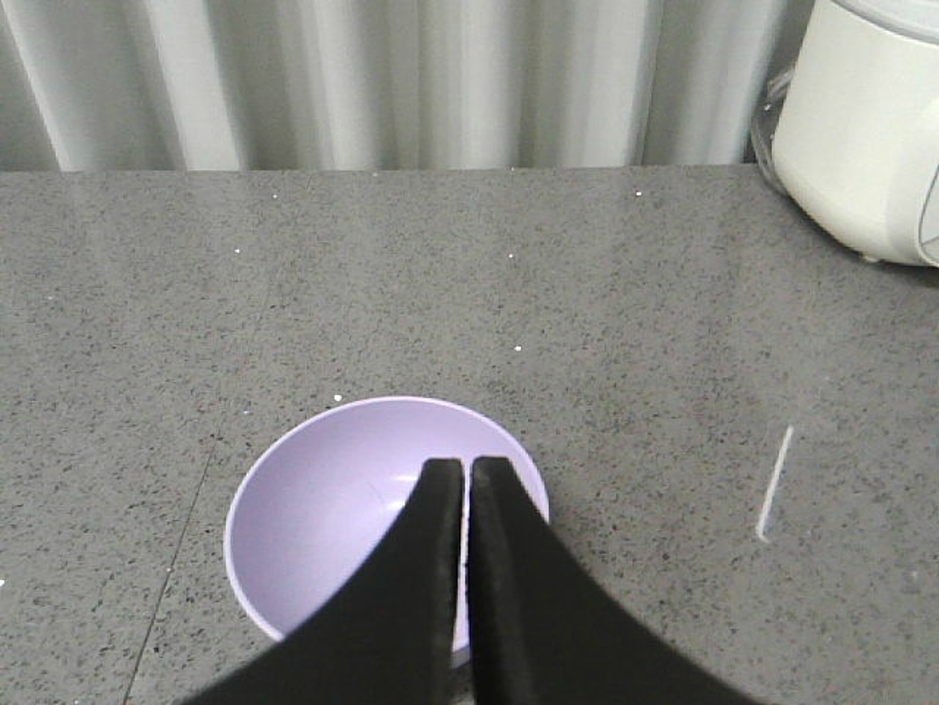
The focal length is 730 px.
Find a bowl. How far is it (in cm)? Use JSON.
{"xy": [324, 492], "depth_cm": 34.8}
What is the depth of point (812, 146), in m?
0.546
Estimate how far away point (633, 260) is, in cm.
55.4
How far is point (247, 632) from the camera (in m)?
0.323
